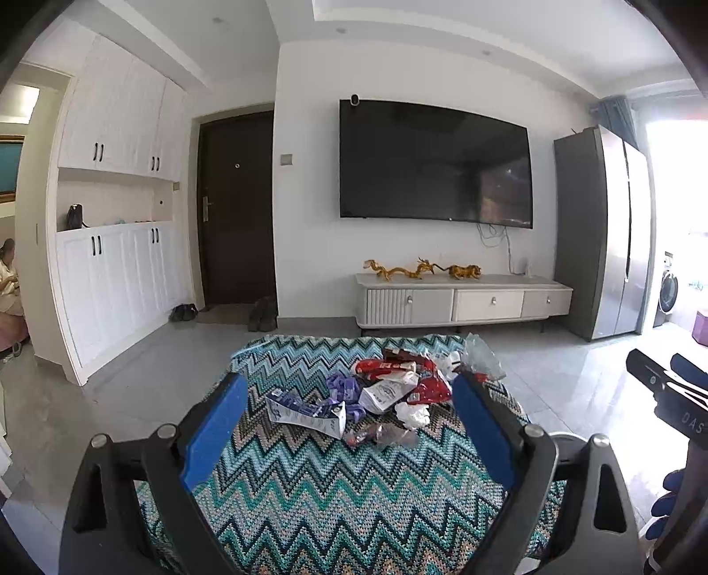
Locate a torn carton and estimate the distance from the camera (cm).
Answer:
[305, 414], 37.3 cm

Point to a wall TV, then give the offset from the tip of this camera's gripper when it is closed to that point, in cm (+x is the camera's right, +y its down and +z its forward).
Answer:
(434,164), offset (59.6, -98.2, 156.9)

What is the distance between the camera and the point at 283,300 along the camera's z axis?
202.1cm

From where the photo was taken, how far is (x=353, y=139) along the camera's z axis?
1638 mm

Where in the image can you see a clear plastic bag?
[480, 356]

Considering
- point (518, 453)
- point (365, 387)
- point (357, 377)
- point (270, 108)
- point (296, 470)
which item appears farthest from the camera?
point (270, 108)

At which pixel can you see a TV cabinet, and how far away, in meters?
[465,301], 1.724 meters

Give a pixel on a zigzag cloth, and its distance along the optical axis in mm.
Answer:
(319, 496), 268 mm

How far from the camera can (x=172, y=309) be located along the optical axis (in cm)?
222.5

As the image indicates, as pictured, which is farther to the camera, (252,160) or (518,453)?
(252,160)

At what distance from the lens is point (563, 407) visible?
37.28 inches

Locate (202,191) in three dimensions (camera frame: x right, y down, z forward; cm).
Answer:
(-152.7, -109.9, 235.0)

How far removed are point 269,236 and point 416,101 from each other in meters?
1.764

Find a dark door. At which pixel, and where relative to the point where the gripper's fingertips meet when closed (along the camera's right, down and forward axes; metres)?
(235,208), offset (-1.129, -0.912, 2.272)

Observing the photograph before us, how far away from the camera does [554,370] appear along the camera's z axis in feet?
4.174

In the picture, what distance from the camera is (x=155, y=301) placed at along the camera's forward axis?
76.32 inches

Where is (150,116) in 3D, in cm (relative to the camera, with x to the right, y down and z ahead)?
(-171.9, -155.6, 145.4)

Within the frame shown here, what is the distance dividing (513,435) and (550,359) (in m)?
1.866

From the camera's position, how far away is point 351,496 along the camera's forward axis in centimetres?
26.8

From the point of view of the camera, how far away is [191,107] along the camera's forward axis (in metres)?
1.873

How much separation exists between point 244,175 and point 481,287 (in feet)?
7.595

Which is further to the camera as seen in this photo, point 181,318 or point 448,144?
point 181,318

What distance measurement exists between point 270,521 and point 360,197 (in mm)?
1802
